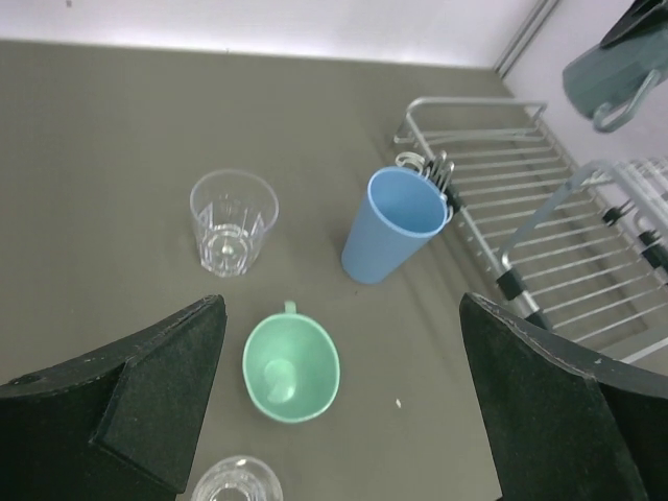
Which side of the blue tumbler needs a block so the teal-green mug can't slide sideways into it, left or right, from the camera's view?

Left

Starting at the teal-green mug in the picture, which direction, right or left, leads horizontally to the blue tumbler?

Right

